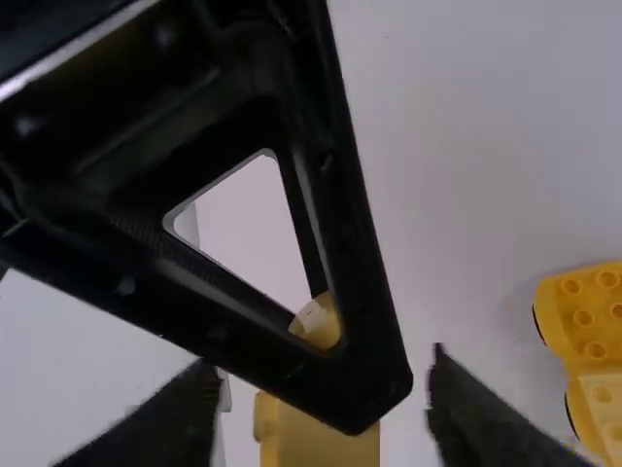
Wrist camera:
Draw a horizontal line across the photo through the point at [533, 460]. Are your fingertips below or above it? above
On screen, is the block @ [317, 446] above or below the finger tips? below
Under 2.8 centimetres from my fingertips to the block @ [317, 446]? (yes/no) yes
